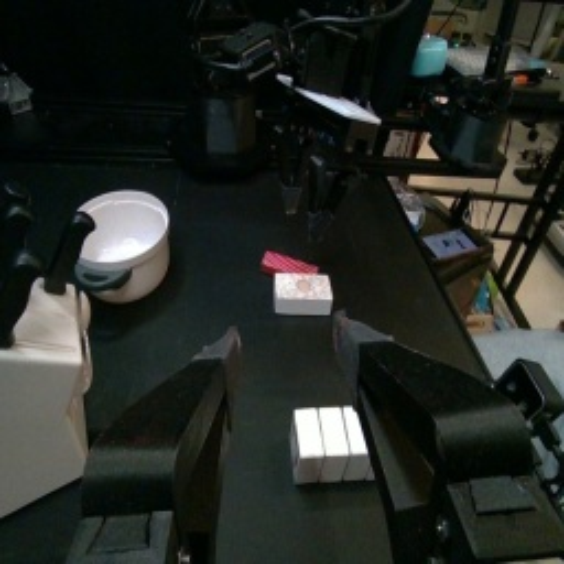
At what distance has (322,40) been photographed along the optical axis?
33.4 cm

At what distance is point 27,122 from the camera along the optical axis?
2.230 feet

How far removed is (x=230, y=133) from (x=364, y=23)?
0.330 meters

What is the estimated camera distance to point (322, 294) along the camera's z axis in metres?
0.441

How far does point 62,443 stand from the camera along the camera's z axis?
266 mm

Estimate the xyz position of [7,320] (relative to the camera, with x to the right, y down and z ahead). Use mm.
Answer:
(-174, 17, 216)

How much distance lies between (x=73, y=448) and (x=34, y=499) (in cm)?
4.8

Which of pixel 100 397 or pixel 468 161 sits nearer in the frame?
pixel 100 397

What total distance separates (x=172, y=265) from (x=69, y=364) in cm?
24.6

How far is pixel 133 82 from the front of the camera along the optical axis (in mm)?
731

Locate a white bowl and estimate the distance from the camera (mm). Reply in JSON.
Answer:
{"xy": [120, 241], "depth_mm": 474}

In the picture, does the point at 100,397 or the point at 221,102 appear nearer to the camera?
the point at 100,397

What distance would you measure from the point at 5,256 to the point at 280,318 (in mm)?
287

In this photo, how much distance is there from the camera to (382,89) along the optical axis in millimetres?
758

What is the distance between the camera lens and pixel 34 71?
0.703 m

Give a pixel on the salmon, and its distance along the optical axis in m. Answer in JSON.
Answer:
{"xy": [287, 263], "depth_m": 0.486}

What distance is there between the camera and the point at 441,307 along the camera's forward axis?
477 millimetres

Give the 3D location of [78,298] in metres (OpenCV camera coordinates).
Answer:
(-0.169, 0.009, 0.283)

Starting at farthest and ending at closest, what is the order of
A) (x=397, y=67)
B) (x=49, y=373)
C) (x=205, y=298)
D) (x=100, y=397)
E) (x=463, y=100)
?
(x=397, y=67) → (x=463, y=100) → (x=205, y=298) → (x=100, y=397) → (x=49, y=373)
